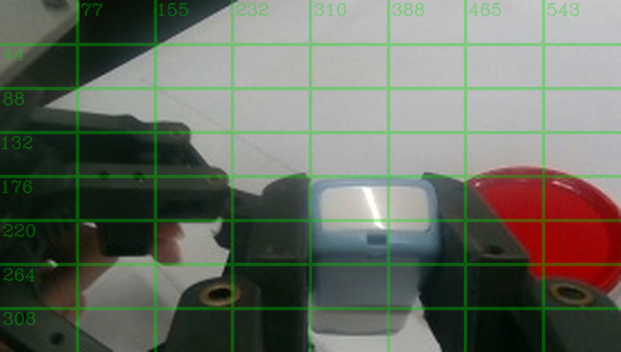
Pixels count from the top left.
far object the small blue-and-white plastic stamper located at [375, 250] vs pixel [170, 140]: pixel [170, 140]
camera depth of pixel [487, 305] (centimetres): 7.2
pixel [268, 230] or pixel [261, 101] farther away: pixel [261, 101]
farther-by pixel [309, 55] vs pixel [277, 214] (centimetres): 30.6
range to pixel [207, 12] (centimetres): 54.8
